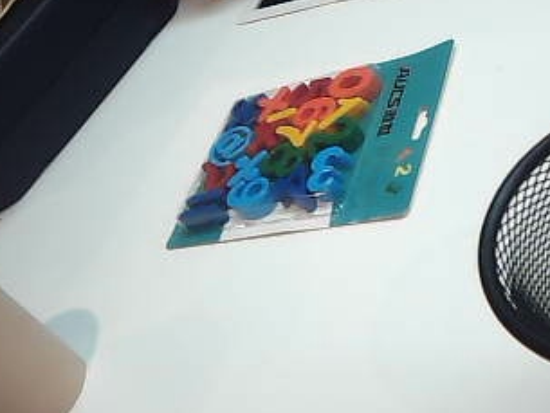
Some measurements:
Question: How far away does the point at <404, 273> sit from the point where this was shot?
Answer: 38.4 cm from the camera.

Question: Does the gap between the lens and the point at <431, 109> exceed 29 cm?
Answer: Yes.

Question: Say the depth of the point at <442, 112>.
Answer: It's 44.2 cm away.

Question: Which would the camera see as farther away: the point at <116, 137> or the point at <475, 56>?
Answer: It would be the point at <116, 137>.

